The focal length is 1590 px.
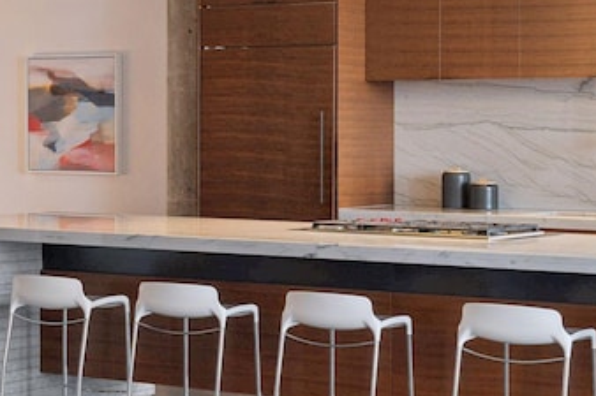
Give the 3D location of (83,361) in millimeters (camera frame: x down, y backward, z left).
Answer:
(767, -7418, 1002)

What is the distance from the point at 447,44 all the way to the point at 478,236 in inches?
103

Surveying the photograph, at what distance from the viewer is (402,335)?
22.1 ft

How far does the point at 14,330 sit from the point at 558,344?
277cm

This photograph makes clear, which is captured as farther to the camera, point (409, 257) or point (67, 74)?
point (67, 74)

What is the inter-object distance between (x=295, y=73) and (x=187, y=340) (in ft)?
7.90

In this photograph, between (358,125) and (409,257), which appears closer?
(409,257)

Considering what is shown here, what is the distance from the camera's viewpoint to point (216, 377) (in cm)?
707

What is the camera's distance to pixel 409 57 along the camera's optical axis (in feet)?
29.6

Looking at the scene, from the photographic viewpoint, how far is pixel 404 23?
9.04 m

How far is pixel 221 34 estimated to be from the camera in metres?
9.36

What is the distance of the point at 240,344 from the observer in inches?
282

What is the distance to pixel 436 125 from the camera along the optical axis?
30.8 feet

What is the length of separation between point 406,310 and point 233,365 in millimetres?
950

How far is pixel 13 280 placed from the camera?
7115mm

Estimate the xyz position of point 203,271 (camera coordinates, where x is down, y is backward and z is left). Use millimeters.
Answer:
(334, -7152, 425)

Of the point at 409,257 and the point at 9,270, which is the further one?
the point at 9,270

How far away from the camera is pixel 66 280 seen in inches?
269

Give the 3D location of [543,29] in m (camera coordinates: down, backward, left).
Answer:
(-0.91, -8.60, -1.33)

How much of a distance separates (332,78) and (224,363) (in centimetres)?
228

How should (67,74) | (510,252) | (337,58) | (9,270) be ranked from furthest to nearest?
(67,74), (337,58), (9,270), (510,252)

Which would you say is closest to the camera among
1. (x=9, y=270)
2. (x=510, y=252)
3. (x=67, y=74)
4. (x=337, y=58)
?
(x=510, y=252)

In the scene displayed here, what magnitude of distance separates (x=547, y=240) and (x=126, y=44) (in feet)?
15.4
